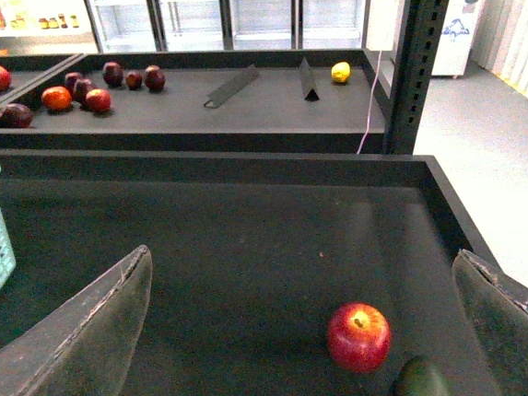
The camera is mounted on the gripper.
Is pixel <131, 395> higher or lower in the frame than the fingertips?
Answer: In the frame, pixel <131, 395> appears lower than the fingertips.
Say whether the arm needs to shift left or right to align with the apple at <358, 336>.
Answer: Right, judging by the image.
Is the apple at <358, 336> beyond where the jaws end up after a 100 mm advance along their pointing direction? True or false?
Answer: True
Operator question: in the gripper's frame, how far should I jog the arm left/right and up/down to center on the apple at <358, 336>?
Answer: Go 96 mm right and 316 mm down.
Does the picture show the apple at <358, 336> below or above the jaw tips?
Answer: The apple at <358, 336> appears below the jaw tips in the picture.
